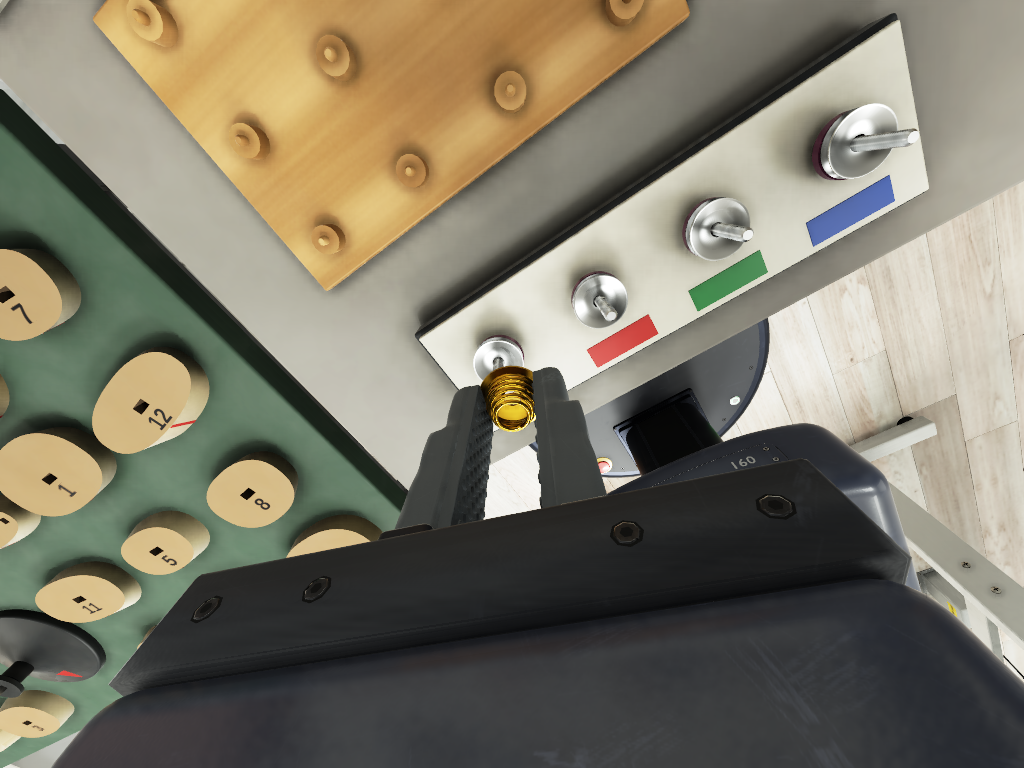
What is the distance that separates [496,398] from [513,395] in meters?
0.02

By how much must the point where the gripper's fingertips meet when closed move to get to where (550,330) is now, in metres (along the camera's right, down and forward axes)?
(0.022, -0.037, 0.075)

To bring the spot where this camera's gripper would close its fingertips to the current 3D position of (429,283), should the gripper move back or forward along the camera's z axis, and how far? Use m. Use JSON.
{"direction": "forward", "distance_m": 0.086}

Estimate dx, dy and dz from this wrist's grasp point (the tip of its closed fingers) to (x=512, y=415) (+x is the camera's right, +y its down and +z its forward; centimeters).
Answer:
(0.0, 0.7, 0.4)

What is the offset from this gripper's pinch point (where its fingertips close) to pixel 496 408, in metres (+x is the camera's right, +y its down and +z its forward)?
(-0.006, 0.003, -0.013)

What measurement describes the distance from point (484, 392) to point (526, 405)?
0.02 m

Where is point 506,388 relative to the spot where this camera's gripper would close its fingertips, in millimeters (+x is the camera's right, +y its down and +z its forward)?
(-2, -4, -11)

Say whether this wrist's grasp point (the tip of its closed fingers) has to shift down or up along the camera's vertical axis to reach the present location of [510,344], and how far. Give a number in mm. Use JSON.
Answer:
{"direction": "up", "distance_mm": 27}

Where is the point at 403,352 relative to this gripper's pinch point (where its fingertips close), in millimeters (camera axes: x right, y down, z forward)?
(-72, -27, 106)

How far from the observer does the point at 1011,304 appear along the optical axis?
1.03 metres

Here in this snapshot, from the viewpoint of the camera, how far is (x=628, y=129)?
0.675 feet

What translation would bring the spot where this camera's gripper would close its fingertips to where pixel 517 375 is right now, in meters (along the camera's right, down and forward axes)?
(0.002, -0.009, -0.005)

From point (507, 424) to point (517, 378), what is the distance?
0.02 metres

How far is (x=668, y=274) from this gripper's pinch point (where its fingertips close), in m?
0.12

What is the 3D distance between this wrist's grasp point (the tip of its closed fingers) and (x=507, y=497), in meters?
1.23

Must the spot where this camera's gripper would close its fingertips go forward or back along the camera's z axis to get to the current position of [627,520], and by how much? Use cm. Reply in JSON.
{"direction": "back", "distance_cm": 9.6}

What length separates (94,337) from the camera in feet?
1.06

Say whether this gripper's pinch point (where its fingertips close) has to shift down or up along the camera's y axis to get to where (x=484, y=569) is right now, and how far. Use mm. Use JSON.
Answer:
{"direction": "down", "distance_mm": 22}

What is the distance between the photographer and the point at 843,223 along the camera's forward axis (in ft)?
0.67

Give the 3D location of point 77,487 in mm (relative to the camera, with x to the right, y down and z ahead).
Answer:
(-405, 96, 370)
